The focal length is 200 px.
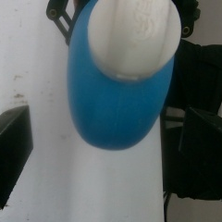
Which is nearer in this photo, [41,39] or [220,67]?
[41,39]

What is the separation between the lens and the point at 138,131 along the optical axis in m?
0.100

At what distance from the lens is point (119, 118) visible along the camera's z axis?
0.092 metres

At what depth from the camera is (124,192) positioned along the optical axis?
330 millimetres

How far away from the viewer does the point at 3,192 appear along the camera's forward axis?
73 mm

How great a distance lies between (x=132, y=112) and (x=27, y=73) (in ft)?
0.952

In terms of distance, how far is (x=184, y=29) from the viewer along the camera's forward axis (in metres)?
0.154

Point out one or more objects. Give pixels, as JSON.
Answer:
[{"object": "white cap", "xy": [135, 34]}]

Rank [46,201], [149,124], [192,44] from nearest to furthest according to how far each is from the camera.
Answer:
[149,124] < [46,201] < [192,44]

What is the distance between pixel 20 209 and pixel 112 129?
0.297m

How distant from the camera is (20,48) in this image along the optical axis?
33.2 cm

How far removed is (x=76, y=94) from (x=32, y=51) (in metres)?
0.285

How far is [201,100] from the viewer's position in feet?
1.563

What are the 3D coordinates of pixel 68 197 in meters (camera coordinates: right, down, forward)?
(-0.070, 0.140, 0.318)

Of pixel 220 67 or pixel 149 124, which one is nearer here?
pixel 149 124

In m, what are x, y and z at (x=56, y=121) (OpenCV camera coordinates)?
(-0.091, 0.018, 0.328)

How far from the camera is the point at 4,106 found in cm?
31.9

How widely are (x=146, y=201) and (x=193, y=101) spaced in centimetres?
26.1
